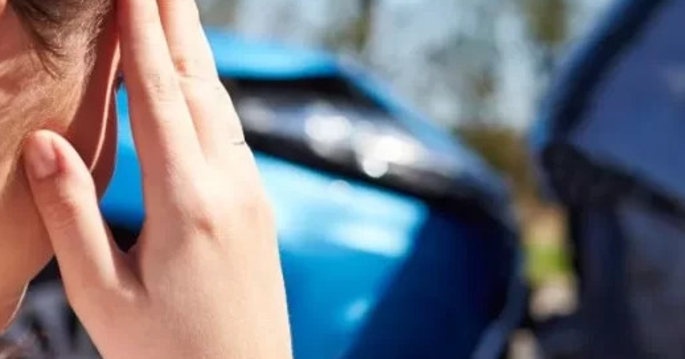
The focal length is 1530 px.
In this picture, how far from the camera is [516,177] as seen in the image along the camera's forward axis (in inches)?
842

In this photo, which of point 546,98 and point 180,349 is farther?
point 546,98

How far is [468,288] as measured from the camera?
3.43m

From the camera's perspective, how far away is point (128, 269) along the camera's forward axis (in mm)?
871

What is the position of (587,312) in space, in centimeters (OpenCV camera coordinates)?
(55, 30, 341)

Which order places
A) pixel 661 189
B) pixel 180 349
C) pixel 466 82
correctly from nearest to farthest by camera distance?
pixel 180 349, pixel 661 189, pixel 466 82

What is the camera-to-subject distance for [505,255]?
3.63m

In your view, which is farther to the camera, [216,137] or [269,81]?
[269,81]

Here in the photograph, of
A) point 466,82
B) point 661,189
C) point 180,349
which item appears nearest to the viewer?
point 180,349

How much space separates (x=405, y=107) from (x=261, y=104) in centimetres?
54

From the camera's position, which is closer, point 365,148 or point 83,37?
point 83,37

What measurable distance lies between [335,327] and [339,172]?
364mm

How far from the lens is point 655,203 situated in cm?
335

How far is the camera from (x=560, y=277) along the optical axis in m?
12.3

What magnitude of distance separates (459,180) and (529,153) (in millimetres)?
228

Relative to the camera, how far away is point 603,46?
354 centimetres

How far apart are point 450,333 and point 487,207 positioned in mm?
368

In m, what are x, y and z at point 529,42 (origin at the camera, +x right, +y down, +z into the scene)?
(3.06, -2.24, 24.97)

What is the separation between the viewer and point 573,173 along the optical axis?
11.3ft

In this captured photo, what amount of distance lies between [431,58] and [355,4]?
91.8 inches

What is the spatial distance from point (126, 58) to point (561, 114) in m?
2.69

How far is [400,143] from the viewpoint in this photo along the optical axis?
3442mm

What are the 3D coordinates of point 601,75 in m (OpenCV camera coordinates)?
(0.59, -0.24, 3.49)
